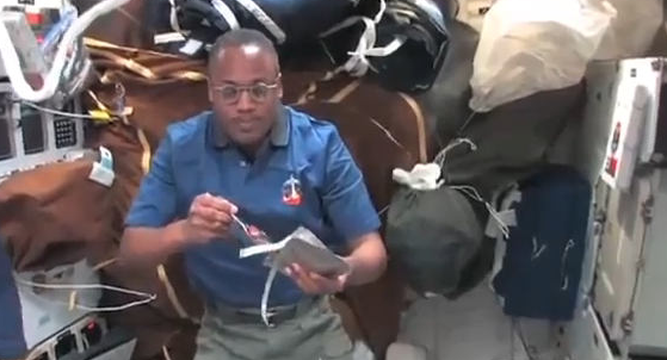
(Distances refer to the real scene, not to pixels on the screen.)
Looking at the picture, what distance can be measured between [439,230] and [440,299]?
594mm

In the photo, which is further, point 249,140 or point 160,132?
point 160,132

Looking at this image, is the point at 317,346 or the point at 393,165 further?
the point at 393,165

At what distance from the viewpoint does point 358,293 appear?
2.39 meters

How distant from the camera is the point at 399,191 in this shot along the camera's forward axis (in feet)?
7.62

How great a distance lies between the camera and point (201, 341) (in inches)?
79.5

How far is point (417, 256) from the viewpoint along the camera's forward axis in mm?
2218

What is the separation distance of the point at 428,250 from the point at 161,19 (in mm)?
896

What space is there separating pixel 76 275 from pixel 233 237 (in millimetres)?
583

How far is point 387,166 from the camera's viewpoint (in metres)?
2.36

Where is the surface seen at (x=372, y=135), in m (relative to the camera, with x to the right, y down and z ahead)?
(0.10, -0.12, 2.34)

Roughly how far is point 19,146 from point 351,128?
814 millimetres

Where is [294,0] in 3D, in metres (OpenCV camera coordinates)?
(-0.09, -0.42, 2.13)

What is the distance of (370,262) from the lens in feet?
6.04

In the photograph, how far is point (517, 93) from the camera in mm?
2284

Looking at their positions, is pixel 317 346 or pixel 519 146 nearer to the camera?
pixel 317 346

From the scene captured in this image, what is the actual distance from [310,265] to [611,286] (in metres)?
0.77

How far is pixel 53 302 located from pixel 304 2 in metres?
0.92

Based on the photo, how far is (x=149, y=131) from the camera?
7.53ft

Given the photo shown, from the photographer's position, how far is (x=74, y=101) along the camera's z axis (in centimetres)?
232

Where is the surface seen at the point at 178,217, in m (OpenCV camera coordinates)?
(-0.33, 0.08, 1.93)
